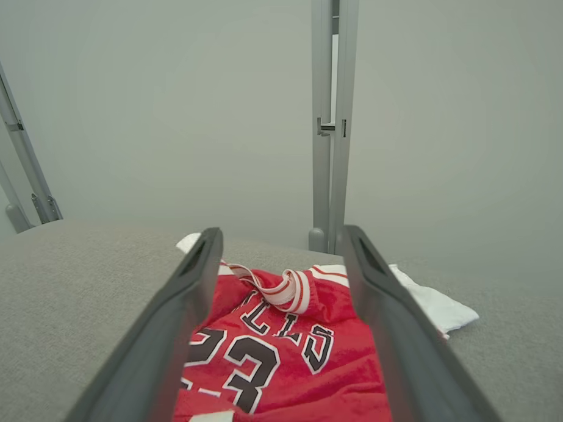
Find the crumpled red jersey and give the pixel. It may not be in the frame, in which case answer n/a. [283, 359]
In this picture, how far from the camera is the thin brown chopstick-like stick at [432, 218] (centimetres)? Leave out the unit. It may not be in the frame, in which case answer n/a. n/a
